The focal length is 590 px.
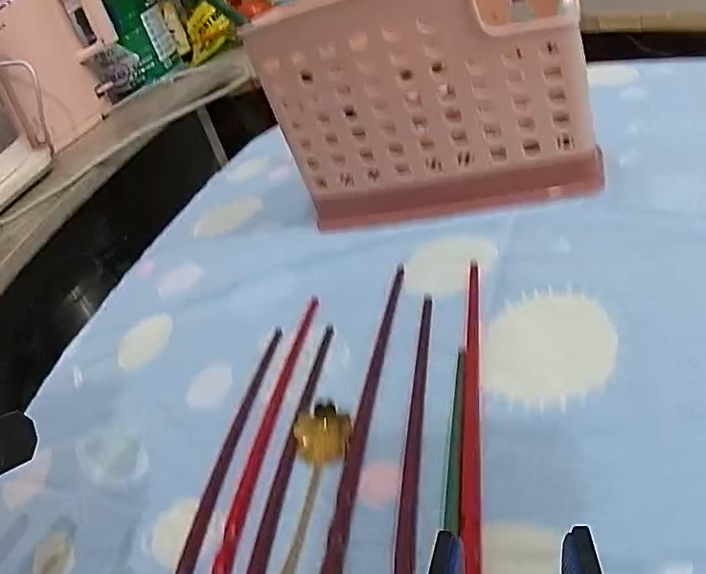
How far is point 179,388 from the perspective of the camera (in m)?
0.320

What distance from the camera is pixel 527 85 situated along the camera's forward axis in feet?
0.967

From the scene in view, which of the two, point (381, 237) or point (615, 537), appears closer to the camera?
point (615, 537)

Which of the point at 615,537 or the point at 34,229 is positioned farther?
the point at 34,229

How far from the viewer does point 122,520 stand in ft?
0.847

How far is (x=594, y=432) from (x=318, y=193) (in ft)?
0.801

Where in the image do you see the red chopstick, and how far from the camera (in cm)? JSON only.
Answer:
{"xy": [474, 451], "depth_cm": 20.9}

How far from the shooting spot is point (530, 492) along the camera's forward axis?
7.44 inches

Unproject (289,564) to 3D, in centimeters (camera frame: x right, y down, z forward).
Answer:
(-2.8, 10.1, 20.4)

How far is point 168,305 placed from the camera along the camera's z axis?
40.1cm

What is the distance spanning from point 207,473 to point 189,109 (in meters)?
0.450

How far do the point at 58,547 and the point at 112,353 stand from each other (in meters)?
0.147

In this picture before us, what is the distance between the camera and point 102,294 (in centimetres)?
69.6

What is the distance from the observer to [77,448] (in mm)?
319

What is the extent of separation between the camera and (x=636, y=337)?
22.2 centimetres

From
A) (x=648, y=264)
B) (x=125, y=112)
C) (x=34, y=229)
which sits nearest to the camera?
(x=648, y=264)

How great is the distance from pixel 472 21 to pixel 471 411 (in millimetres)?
193

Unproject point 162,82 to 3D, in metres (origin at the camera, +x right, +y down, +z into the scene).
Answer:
(-0.278, -0.289, 0.774)
